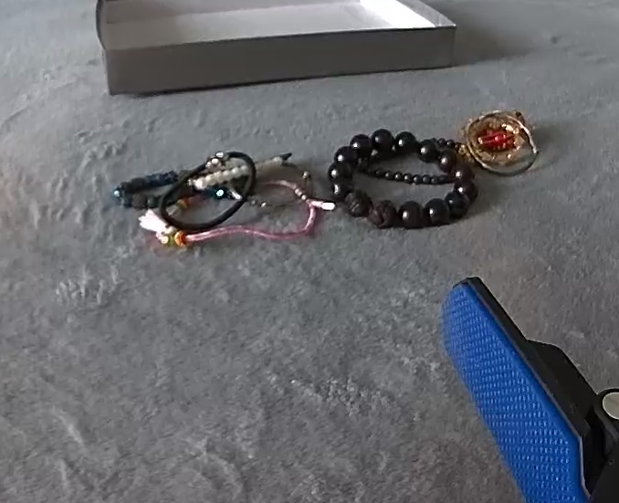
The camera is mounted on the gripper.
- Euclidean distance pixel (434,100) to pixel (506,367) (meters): 0.349
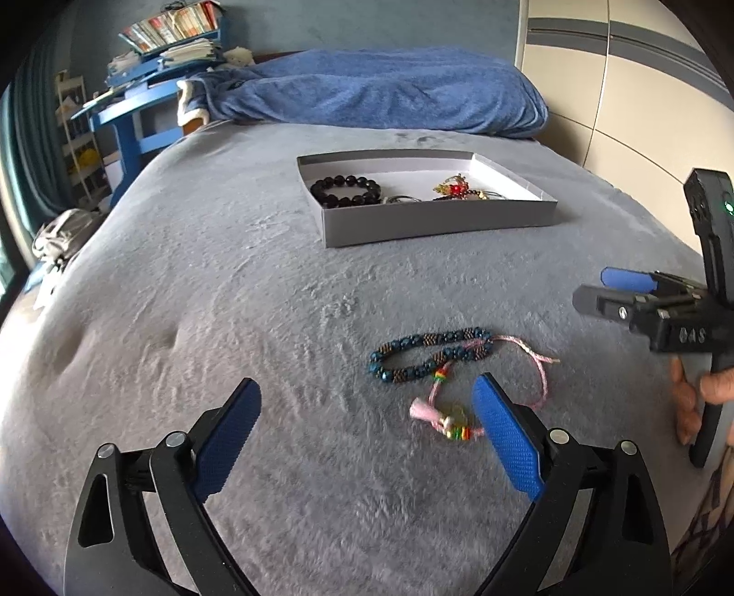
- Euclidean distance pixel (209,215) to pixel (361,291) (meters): 0.216
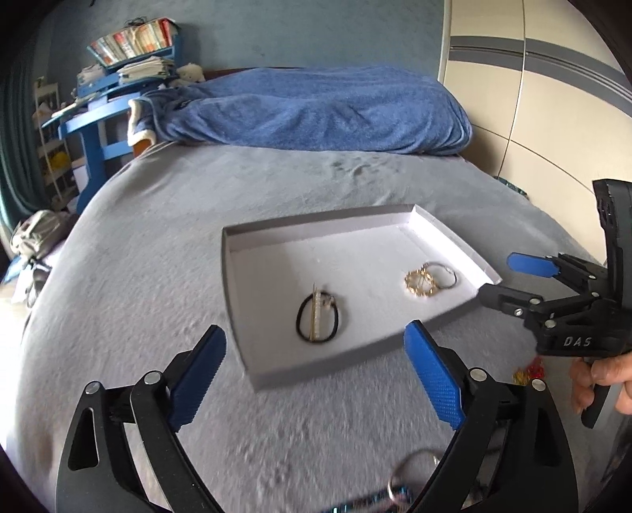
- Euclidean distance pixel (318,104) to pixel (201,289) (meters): 0.806
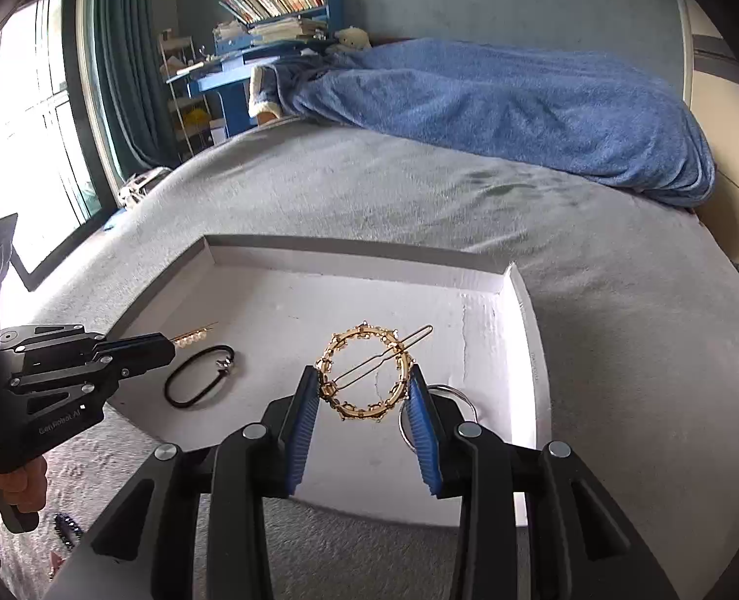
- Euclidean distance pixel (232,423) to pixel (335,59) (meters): 1.198
